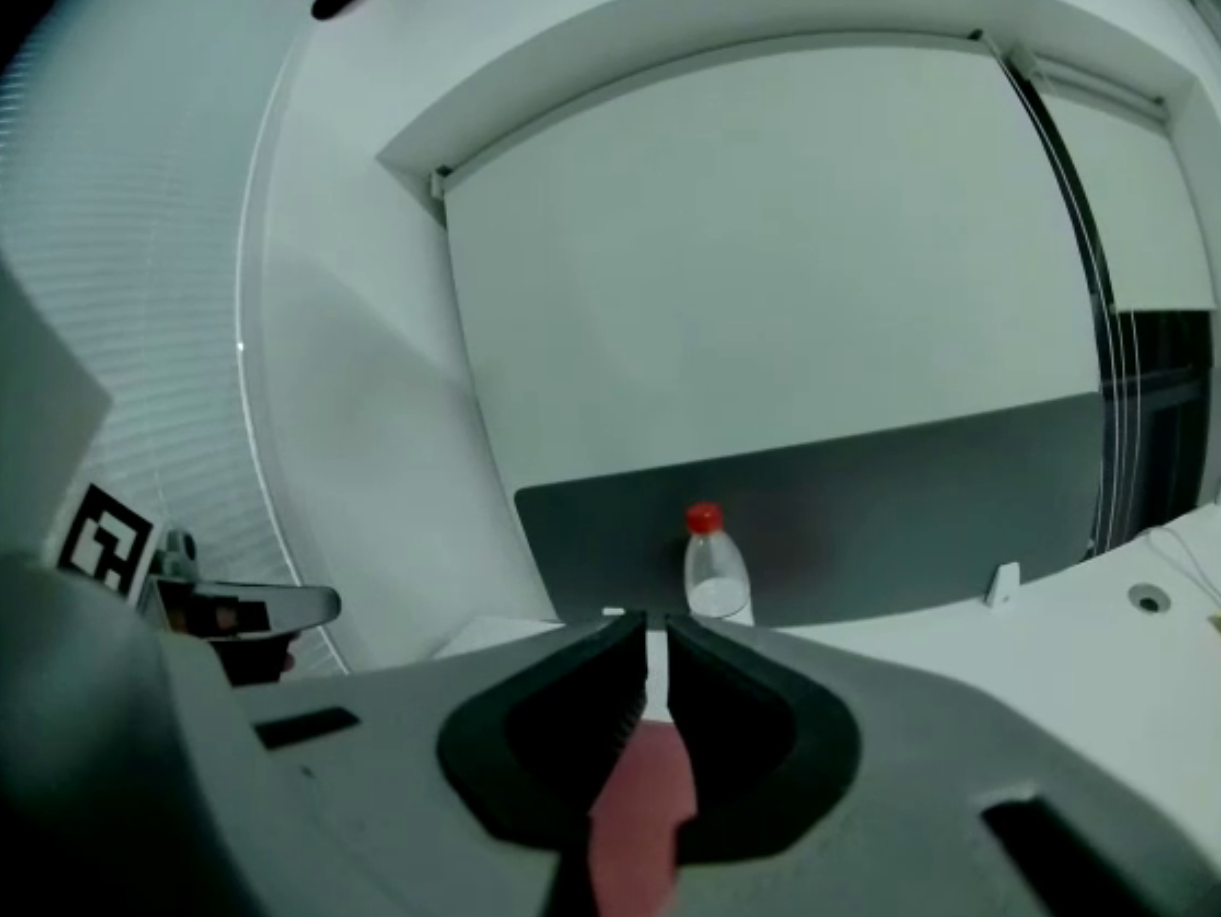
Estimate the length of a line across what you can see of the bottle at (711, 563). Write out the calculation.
Physical span ≈ 5.2 cm
Edge pixels: (685, 563), (742, 563)
Span in pixels = 742 - 685 = 57 px
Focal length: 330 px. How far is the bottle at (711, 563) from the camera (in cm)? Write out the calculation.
Distance = focal length * physical span / span in pixels = 330 * 5.2 / 57 = 30.1 cm
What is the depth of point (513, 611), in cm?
68.5
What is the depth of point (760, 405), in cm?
49.5
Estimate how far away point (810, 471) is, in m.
0.32
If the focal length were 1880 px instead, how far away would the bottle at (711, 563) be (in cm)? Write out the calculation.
Distance = focal length * physical span / span in pixels = 1880 * 5.2 / 57 = 171.5 cm
